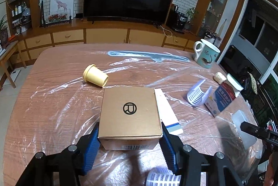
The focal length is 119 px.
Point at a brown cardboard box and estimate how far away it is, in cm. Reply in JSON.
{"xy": [129, 113], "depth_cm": 10.5}
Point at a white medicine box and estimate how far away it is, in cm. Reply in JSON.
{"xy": [166, 111], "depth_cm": 19.0}
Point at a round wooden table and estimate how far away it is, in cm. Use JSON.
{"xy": [52, 106], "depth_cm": 17.7}
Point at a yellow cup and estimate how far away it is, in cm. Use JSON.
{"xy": [95, 75], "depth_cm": 20.7}
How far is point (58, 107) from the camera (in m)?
0.179
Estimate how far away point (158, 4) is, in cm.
131.5
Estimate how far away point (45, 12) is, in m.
1.150
